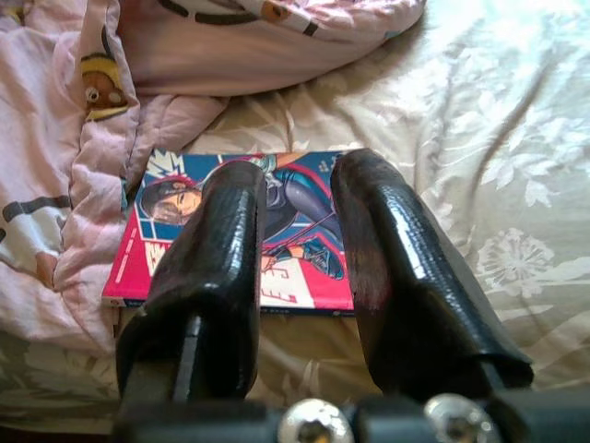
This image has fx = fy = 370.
Tell which is farther away: point [391, 91] or point [544, 204].
point [391, 91]
Tell which is farther away: point [49, 184] or point [332, 70].
point [332, 70]
Tell which is farther away: point [27, 209] or point [532, 87].
point [532, 87]
Q: distance between point [347, 164] and point [391, 91]? I need it in centimeters. A rough figure will do.
approximately 37 cm
